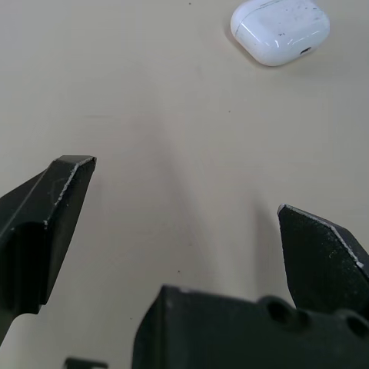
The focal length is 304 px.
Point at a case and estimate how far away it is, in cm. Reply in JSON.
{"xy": [279, 30], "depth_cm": 14.5}
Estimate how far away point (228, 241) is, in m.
0.112
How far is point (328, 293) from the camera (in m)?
0.076
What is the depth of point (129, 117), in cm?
13.6
